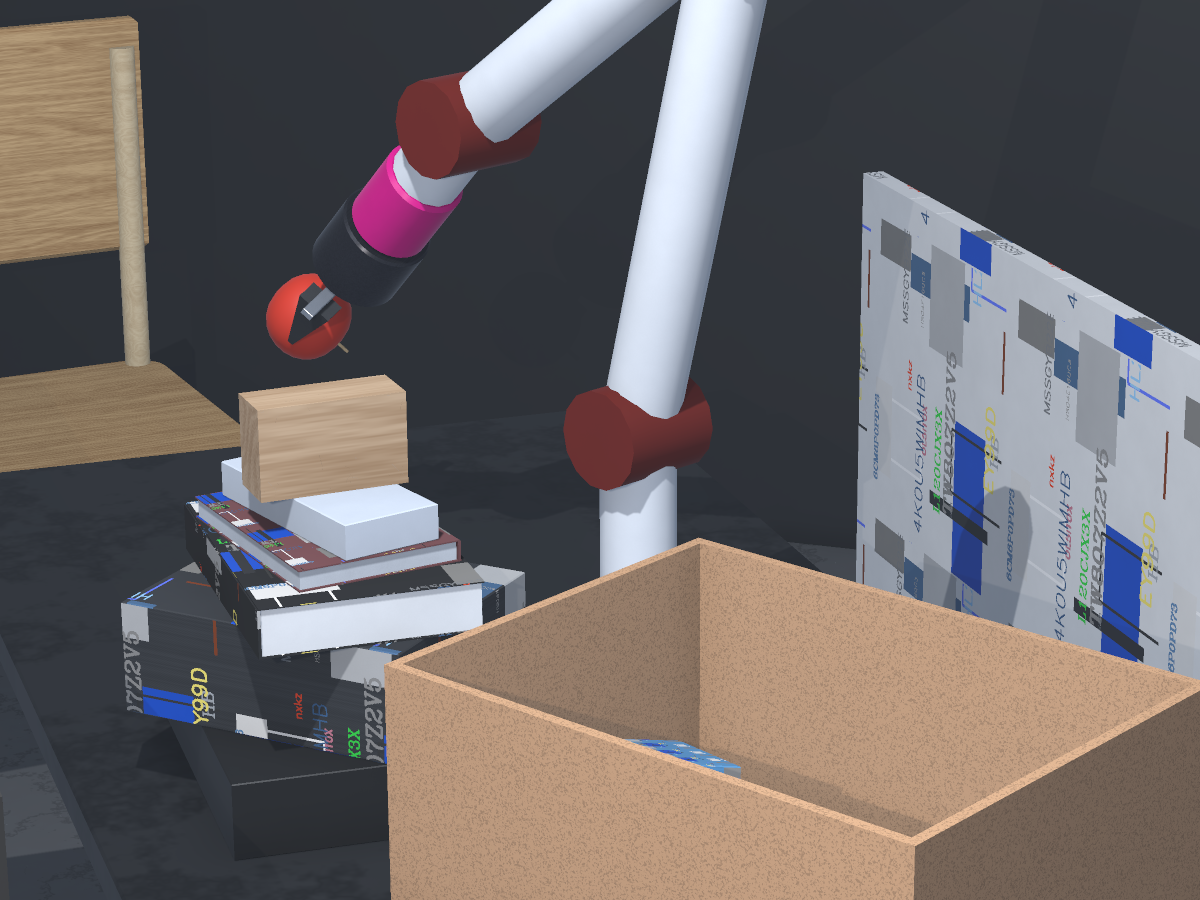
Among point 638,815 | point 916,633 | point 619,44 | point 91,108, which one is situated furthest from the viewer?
point 91,108

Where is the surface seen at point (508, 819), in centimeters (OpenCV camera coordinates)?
(-5.5, 22.1, 197.8)

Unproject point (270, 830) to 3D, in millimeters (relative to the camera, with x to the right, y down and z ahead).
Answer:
(-214, 247, 2151)

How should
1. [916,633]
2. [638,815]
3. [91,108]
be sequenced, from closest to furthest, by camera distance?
[638,815] < [916,633] < [91,108]

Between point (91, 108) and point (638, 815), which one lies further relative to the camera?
point (91, 108)

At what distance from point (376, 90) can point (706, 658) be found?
2370mm

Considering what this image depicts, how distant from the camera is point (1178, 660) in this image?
102.57 inches

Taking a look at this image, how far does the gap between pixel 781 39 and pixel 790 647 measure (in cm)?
220.0

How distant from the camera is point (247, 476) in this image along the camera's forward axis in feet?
7.256

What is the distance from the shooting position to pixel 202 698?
2219 mm

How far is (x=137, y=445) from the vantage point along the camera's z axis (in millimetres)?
3437

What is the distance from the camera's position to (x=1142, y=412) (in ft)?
8.590

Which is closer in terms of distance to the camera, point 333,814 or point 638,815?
point 638,815

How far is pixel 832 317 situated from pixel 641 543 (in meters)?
2.039

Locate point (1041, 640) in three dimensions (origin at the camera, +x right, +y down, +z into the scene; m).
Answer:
(0.273, 0.118, 2.049)

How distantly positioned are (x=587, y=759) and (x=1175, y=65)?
2.414 m

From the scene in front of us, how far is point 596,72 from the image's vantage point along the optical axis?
4384mm

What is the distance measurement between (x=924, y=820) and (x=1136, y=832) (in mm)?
227

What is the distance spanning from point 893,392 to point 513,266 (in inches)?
58.29

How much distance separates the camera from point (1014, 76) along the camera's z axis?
13.774 ft

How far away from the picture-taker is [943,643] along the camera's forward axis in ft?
6.896

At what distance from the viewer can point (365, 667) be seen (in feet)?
7.048

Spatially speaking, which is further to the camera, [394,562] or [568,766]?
[394,562]
